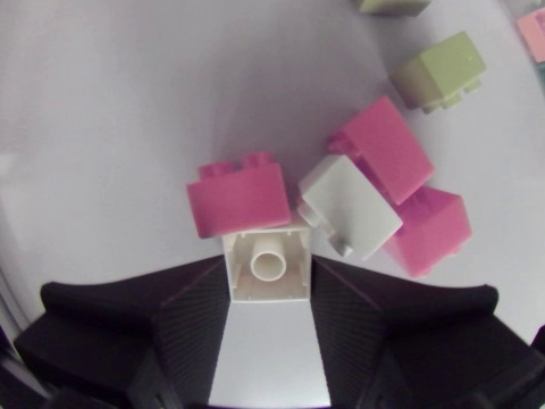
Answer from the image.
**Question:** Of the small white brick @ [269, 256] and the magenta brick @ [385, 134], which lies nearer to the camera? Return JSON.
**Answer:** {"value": "magenta brick"}

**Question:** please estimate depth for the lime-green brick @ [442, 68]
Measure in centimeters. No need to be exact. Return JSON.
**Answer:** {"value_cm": 7}

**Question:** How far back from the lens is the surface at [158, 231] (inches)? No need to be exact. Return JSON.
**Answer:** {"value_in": 5}

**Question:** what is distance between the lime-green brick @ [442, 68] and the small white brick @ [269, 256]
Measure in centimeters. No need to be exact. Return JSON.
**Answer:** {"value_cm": 10}

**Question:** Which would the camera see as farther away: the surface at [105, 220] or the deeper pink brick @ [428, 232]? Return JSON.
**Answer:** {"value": "surface at [105, 220]"}

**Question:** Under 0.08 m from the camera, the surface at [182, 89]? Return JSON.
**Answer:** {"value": false}

